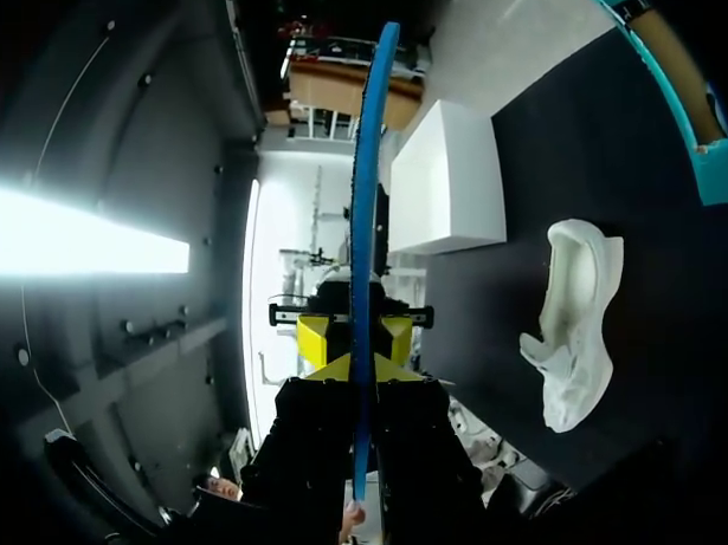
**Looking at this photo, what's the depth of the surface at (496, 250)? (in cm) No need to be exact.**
~48 centimetres

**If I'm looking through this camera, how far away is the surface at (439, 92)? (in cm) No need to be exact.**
~213 centimetres

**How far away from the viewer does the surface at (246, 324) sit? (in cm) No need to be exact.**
~452 centimetres

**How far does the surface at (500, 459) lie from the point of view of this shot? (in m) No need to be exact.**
~1.07 metres

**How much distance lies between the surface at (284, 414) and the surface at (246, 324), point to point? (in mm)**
~5104 millimetres

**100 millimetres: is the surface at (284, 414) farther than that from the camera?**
no

